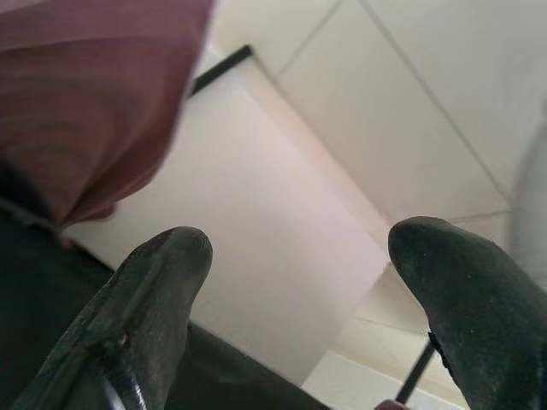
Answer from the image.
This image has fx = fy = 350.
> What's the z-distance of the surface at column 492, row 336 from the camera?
It's roughly 6.3 centimetres from the lens.
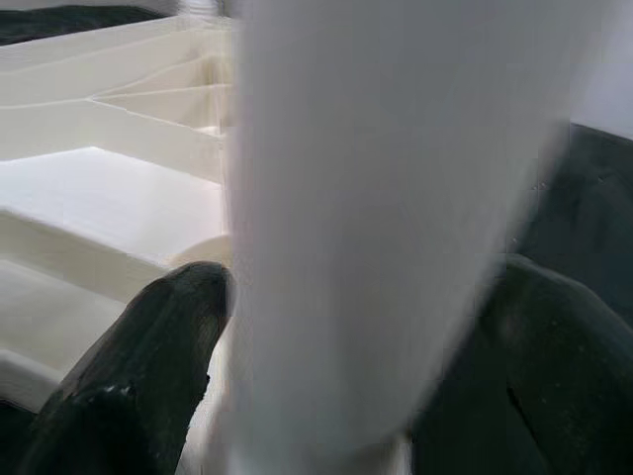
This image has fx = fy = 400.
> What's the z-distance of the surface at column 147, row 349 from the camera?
It's roughly 6.3 centimetres from the lens.
